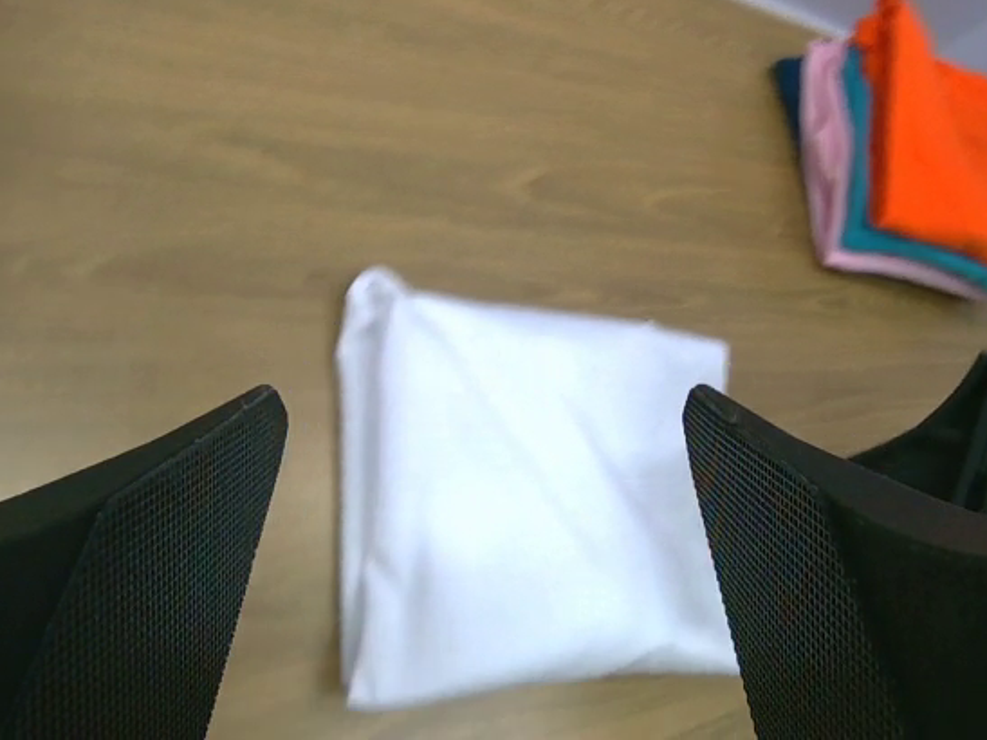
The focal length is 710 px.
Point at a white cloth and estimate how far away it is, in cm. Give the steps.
Position in the image: (524, 540)
Opposite edges: (531, 309), (540, 680)
Size in the image = √((540 − 531)² + (680 − 309)²) = 371 px
True size ≈ 18.3 cm
Distance from the camera = focal length × true size ÷ size in the image = 710 × 18.3 ÷ 371 = 35.0 cm
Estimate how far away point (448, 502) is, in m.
0.327
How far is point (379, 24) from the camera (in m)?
0.433
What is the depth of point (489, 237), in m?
0.422
